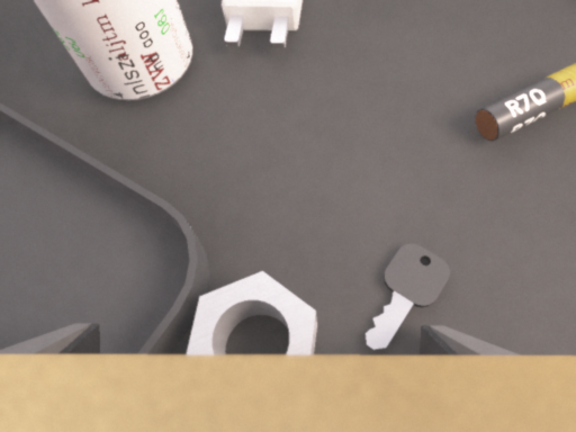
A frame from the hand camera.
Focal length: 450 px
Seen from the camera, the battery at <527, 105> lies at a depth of 180 mm.
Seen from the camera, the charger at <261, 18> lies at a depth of 221 mm.
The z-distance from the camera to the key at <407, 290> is 163 mm.
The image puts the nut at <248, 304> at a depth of 152 mm.
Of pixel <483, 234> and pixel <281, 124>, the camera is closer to pixel <483, 234>.
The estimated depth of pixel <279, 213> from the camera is 184 mm.
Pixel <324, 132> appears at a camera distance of 199 mm.
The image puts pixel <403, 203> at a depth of 181 mm.
